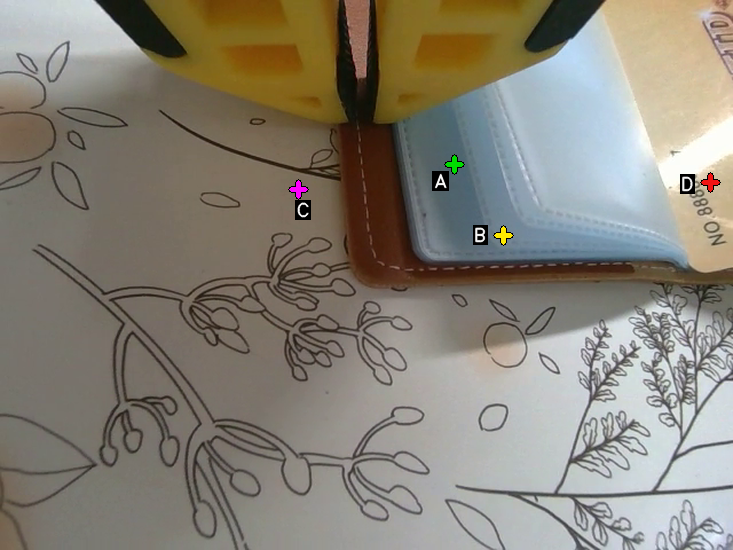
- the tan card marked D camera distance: 4.0 in
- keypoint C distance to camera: 3.4 in
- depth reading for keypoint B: 3.3 in
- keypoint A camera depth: 3.5 in
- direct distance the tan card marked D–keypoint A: 2.5 in
